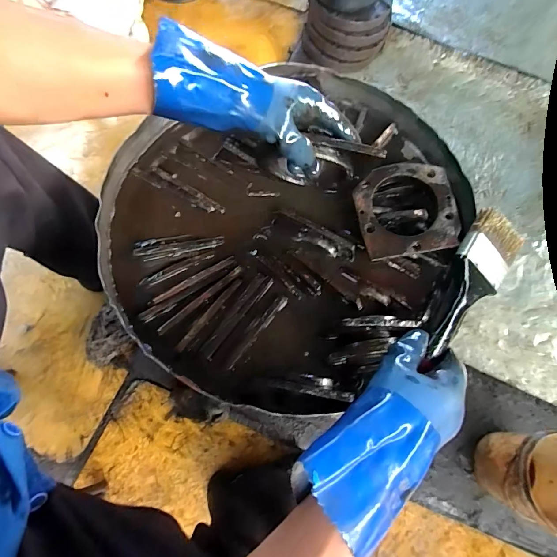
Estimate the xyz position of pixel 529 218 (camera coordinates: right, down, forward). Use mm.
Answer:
(715, -171, 997)

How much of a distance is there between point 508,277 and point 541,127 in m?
0.53

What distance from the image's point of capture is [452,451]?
2.607ft

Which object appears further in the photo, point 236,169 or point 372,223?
point 236,169

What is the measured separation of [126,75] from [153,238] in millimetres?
268

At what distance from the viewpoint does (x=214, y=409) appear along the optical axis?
765 mm

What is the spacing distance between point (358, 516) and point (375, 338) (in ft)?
0.89

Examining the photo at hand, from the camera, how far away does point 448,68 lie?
1173mm

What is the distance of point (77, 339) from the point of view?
864 mm

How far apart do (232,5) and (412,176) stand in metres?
1.22

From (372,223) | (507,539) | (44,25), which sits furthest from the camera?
(507,539)

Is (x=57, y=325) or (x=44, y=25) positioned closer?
(x=44, y=25)

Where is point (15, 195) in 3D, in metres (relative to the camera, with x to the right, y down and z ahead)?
(-0.377, -0.119, 0.501)

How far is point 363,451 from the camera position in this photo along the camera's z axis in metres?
0.26

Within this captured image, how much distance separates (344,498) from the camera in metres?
0.25

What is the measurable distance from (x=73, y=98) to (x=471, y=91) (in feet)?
4.12

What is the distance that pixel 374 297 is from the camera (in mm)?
547

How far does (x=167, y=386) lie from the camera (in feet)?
2.74

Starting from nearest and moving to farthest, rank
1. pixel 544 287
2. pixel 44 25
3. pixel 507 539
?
pixel 44 25 → pixel 507 539 → pixel 544 287

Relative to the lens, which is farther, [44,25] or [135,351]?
[135,351]

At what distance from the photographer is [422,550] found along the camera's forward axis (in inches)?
30.19

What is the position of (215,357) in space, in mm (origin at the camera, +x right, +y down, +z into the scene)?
(-89, 112, 498)

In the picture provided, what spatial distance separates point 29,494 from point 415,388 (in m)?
0.40
